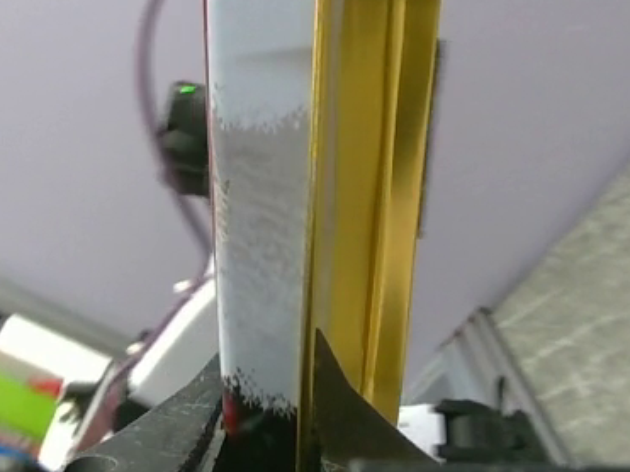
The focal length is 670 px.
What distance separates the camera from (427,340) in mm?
959

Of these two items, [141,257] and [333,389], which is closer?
[333,389]

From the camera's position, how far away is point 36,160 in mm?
772

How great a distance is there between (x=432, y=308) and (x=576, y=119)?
1.014ft

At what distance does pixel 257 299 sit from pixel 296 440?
1.9cm

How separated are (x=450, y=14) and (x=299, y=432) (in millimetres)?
734

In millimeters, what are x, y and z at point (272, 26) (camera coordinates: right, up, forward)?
(-5, 23, 73)

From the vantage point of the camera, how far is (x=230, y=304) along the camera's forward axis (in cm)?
8.1

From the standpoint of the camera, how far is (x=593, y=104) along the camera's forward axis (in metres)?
0.81

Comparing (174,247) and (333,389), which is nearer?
(333,389)

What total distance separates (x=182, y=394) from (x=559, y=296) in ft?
2.61

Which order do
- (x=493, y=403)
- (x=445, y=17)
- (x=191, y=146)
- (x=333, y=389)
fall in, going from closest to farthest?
1. (x=333, y=389)
2. (x=191, y=146)
3. (x=445, y=17)
4. (x=493, y=403)

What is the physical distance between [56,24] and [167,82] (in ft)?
0.42

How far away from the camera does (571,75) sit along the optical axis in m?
0.80

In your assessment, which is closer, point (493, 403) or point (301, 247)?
point (301, 247)

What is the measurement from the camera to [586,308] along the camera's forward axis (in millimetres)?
777

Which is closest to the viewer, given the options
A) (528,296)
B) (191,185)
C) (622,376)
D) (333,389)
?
(333,389)

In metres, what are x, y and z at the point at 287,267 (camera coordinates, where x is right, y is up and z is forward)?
(-0.003, -0.004, 0.079)

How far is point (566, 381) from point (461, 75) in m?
0.37

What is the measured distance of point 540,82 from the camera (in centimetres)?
79.8

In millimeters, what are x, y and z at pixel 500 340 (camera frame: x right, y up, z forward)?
(243, -137, 878)

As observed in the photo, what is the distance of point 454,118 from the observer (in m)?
0.81

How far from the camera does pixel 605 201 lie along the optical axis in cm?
84.2
